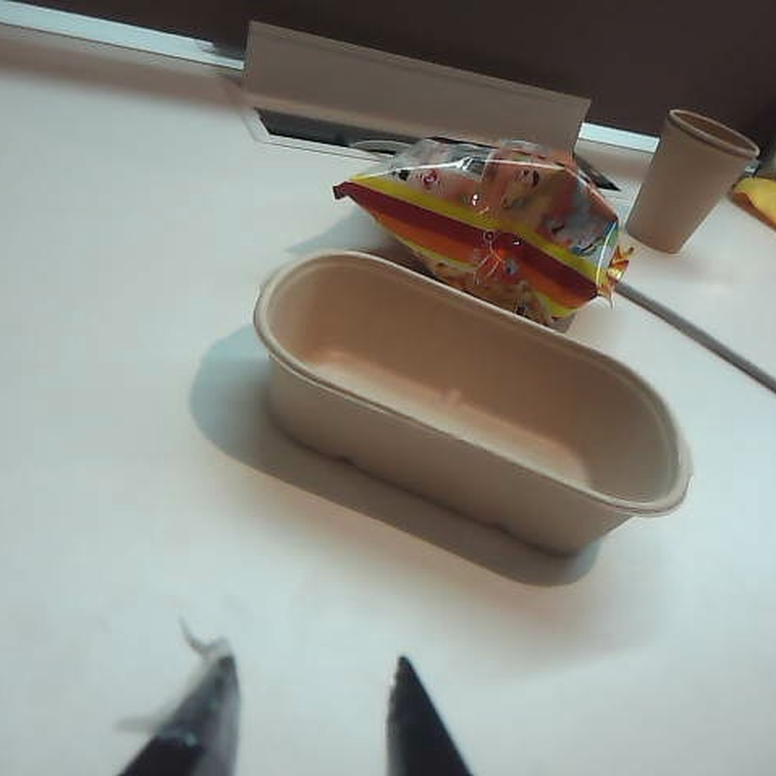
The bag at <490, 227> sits 35.2 cm from the gripper's fingertips.
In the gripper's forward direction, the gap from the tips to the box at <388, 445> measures 17.6 cm.
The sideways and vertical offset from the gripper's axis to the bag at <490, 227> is 6.6 cm to the right and 4.1 cm down.
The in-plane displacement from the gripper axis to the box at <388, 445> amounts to 0.9 cm to the right and 7.9 cm down.
